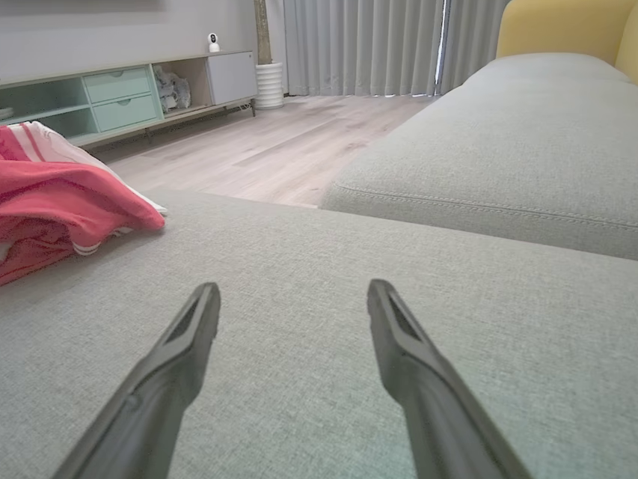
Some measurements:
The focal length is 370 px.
(1) What distance is the spot at pixel <18, 80> from the camera at?
Solution: It's about 160.3 cm away.
(2) Q: distance between the spot at pixel <194, 272> and the spot at pixel <344, 209>?
Solution: 31.5 cm or so.
(3) Estimate the distance from the camera to the spot at pixel <194, 272>.
Solution: The spot at pixel <194, 272> sits about 26.3 cm away.
